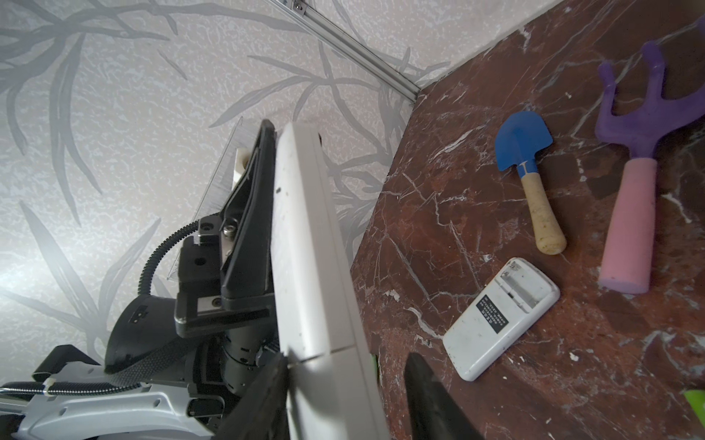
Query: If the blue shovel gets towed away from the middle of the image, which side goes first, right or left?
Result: right
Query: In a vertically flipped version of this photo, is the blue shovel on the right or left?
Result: right
